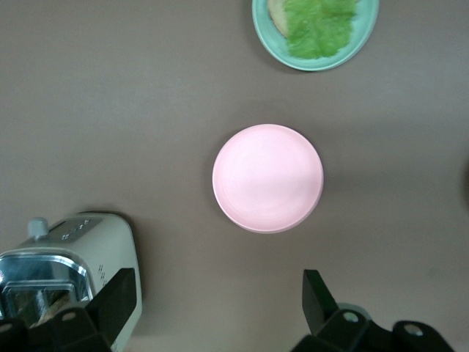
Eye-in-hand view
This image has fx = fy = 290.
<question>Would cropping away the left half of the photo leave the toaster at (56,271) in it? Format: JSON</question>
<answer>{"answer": "no"}</answer>
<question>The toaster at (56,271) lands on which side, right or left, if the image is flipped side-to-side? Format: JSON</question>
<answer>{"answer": "right"}</answer>
